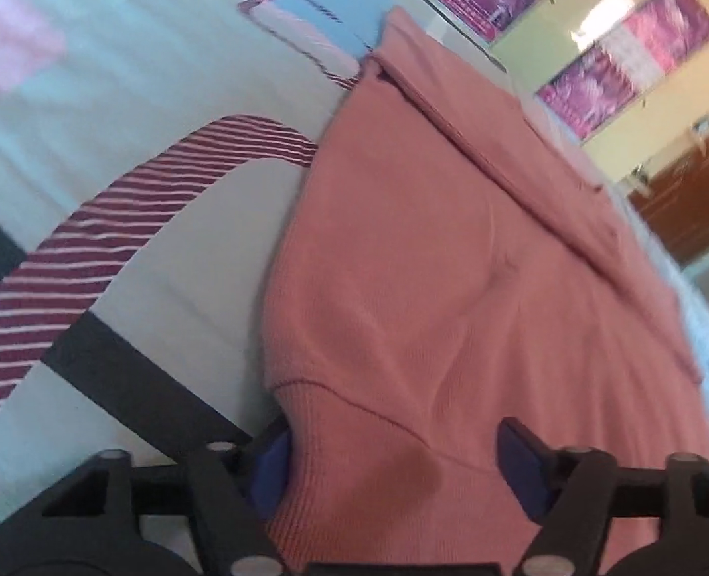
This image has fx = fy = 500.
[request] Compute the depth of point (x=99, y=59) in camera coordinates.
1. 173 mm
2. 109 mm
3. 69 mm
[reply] 1
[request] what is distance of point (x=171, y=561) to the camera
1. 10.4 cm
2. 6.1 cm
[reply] 2
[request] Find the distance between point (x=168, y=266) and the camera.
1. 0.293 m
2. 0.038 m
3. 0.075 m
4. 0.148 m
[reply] 4
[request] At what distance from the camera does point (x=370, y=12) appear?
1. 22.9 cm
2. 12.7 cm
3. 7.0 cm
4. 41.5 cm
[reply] 4
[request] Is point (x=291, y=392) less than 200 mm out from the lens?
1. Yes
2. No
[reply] 1
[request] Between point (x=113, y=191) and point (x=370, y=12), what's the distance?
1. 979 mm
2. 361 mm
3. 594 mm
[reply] 2
